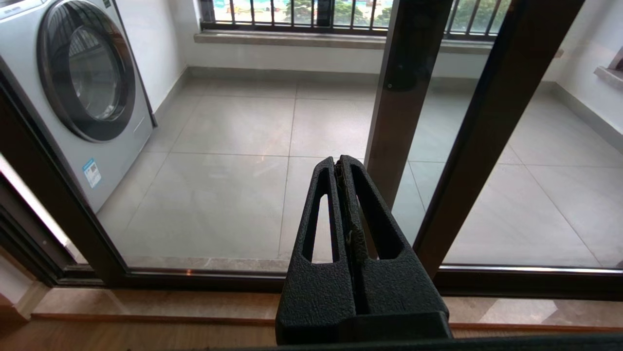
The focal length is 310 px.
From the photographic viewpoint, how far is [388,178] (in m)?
0.672

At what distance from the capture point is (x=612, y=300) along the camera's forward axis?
0.951 metres

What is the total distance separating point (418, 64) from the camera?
1.600 feet

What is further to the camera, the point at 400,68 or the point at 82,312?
the point at 82,312

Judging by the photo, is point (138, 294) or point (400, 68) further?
point (138, 294)

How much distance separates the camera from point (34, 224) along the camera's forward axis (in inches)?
34.96

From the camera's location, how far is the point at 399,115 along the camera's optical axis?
561 millimetres

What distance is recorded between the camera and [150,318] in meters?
0.917

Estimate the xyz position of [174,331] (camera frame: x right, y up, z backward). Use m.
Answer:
(-0.385, -0.447, -0.891)

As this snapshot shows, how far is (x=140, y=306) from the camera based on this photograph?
93.5 cm

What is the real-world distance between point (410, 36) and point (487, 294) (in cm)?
85.8

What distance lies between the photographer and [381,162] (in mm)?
642

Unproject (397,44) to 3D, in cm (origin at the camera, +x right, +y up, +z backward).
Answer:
(13.3, 19.7, -47.1)

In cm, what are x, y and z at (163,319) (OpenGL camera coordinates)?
(-43.2, -42.6, -92.1)

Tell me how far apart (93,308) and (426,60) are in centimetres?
109.4

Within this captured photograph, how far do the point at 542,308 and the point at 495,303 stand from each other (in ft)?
0.451

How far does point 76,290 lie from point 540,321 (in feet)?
4.578

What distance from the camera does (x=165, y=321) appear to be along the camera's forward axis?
3.016 feet

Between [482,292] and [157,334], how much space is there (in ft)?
3.196

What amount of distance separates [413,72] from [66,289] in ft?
3.793
